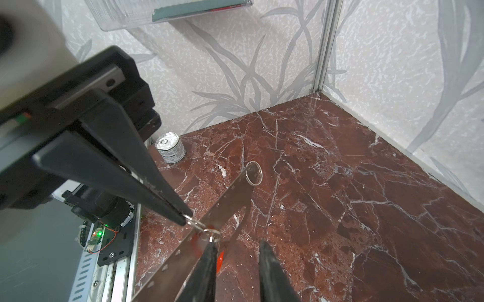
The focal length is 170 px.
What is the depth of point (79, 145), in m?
0.09
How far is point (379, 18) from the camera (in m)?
0.45
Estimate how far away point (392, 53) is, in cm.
45.2
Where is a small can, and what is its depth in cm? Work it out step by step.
Position in the image: (169, 145)
Opposite edges: (162, 135), (180, 160)
Span in pixels = √((180 − 162)² + (160 − 135)²) = 31 px
Real span ≈ 9.4 cm
Distance = focal length × real span / span in pixels = 170 × 9.4 / 31 = 51.5 cm
